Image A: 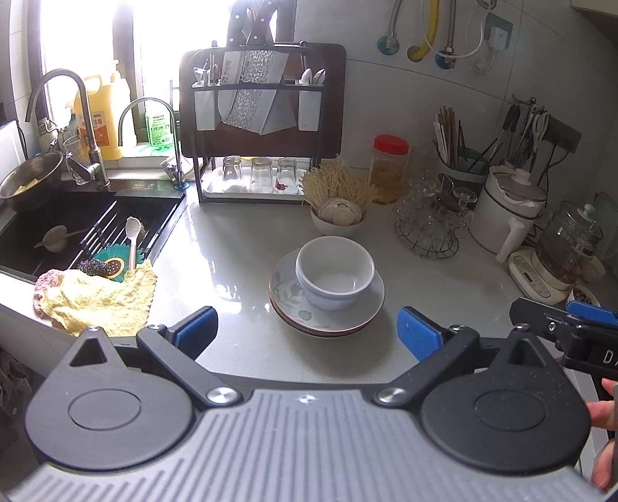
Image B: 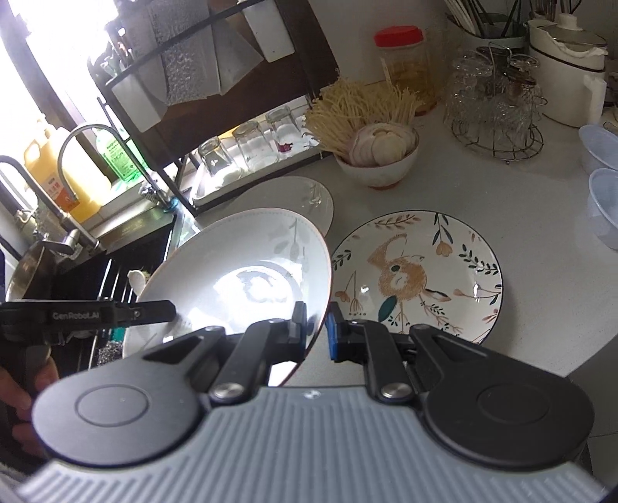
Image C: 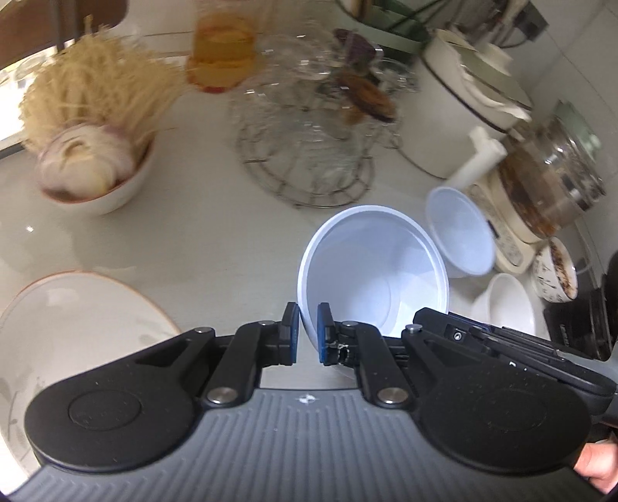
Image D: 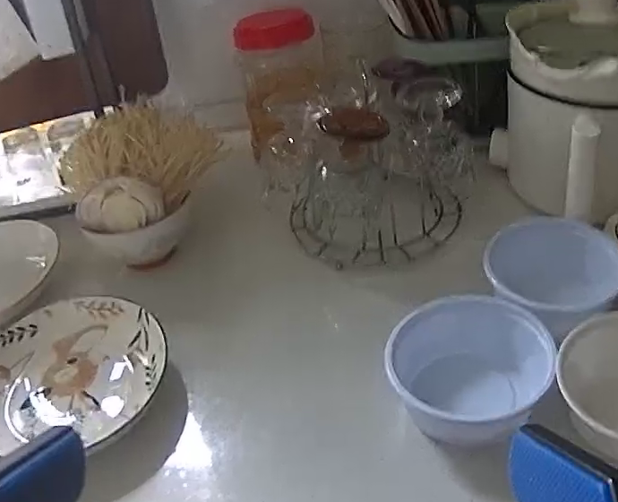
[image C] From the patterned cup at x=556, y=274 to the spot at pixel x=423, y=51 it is 401 millimetres.
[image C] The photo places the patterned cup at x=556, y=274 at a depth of 334 millimetres.
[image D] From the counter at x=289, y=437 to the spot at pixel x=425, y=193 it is 318 millimetres.
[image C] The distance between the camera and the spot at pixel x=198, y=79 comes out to 325 millimetres.
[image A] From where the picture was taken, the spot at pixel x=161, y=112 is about 732 millimetres away.
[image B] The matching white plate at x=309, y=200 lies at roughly 407 millimetres from the camera.
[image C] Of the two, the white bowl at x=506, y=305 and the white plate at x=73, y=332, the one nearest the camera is the white plate.
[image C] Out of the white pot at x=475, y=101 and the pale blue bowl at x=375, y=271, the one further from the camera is the white pot.
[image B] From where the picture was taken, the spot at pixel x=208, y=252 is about 216 millimetres away.
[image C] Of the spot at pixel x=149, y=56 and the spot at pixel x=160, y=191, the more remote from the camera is the spot at pixel x=160, y=191.
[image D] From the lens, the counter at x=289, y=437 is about 462 millimetres away.
